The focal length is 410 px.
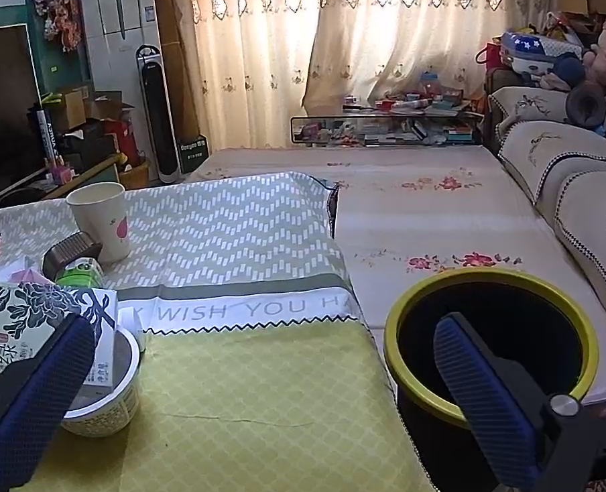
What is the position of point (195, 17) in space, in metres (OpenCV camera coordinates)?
(-0.767, -1.663, 2.614)

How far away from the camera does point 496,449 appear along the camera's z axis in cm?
7.6

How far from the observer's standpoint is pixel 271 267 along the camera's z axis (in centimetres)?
44.4

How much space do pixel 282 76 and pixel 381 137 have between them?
86.8cm

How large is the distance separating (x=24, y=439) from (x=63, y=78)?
2.810 metres

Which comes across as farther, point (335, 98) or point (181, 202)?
point (335, 98)

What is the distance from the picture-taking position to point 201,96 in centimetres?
290.3

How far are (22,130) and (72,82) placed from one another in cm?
73.0

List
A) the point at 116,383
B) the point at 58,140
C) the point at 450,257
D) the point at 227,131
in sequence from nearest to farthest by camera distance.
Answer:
the point at 116,383, the point at 450,257, the point at 58,140, the point at 227,131

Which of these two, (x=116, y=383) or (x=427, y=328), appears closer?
(x=116, y=383)

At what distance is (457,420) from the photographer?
302 millimetres

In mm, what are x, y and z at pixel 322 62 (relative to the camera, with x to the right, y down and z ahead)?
(154, -1293, 2728)

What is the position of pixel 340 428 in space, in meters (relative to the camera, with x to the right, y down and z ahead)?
(0.027, 0.126, 0.265)

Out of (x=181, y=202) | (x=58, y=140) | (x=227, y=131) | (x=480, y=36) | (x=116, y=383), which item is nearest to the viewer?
(x=116, y=383)

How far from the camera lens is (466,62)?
2.538 meters

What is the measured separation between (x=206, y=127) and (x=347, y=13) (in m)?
1.365

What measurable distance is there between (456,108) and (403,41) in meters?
0.605

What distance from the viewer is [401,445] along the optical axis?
0.823 ft

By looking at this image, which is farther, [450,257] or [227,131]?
[227,131]

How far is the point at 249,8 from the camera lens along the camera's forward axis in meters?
2.550

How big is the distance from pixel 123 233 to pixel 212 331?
19.0 centimetres

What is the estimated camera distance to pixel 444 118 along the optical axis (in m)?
2.484

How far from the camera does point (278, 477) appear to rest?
0.233m
